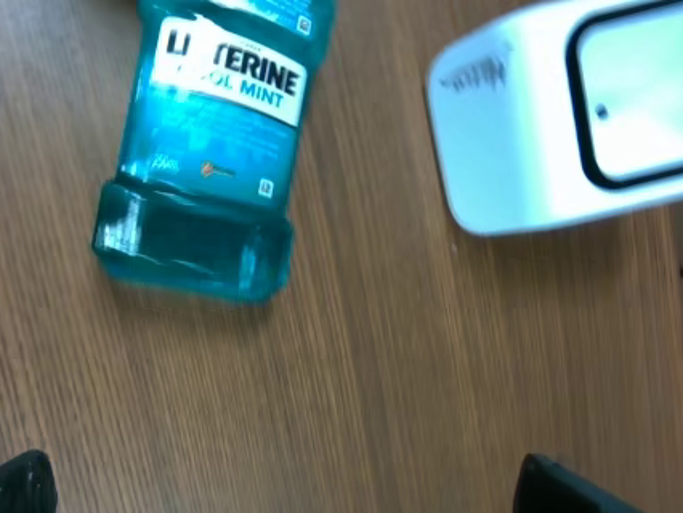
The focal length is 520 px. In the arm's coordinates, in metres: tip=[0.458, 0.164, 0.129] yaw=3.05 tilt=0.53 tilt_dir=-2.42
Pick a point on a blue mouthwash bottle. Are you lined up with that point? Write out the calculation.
Blue mouthwash bottle: at (191, 230)
Where the gripper would land: (165, 352)
Offset right in the image: about 0.006 m
Offset up in the image: about 0.051 m
Image right, in the arm's axes = (cos(yaw), sin(yaw)) = (cos(3.05), sin(3.05)) = (-0.996, 0.091)
Image up, in the arm's axes = (-sin(yaw), cos(yaw)) = (-0.091, -0.996)
Move = offset right * image right + offset up * image up = 0.006 * (-0.996, 0.091) + 0.051 * (-0.091, -0.996) = (-0.011, -0.050) m
Target = tip + move = (0.458, 0.164) + (-0.011, -0.050) = (0.447, 0.114) m
Distance to move = sqrt((-0.011)^2 + (-0.050)^2) = 0.051 m
Lined up (within 0.02 m)? 0.051 >= 0.02, so no
